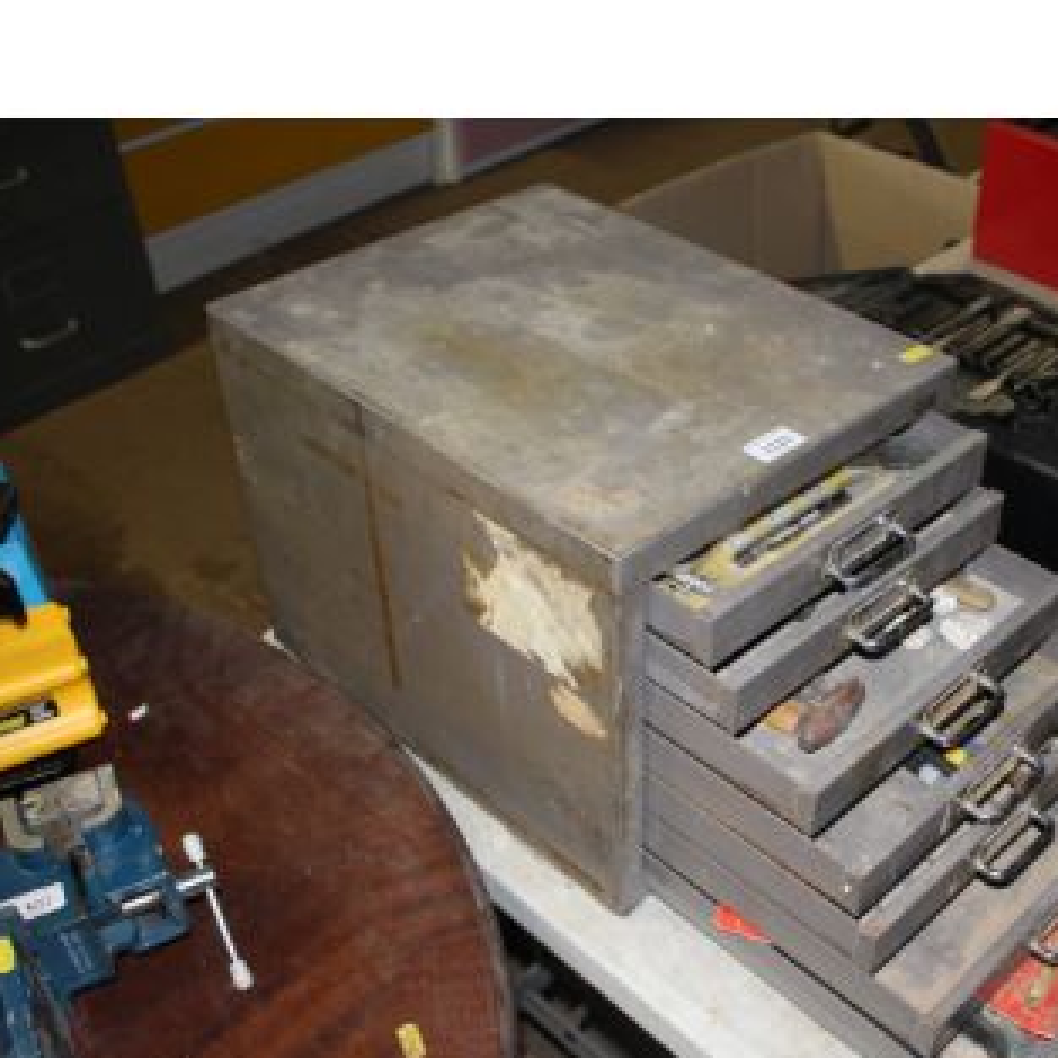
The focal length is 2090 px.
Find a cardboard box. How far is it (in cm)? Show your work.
Location: (812, 207)
Endpoints: (623, 204), (975, 211)
Apparent span = sqrt((975 - 623)^2 + (211 - 204)^2) = 352 px
Actual span ≈ 38.2 cm
Distance from the camera = focal length * actual span / apparent span = 2090 * 38.2 / 352 = 226.8 cm
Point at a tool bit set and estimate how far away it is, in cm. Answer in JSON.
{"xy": [968, 332], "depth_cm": 182.3}
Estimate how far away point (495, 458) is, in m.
1.287
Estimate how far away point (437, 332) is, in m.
1.388
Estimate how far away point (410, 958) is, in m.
1.376
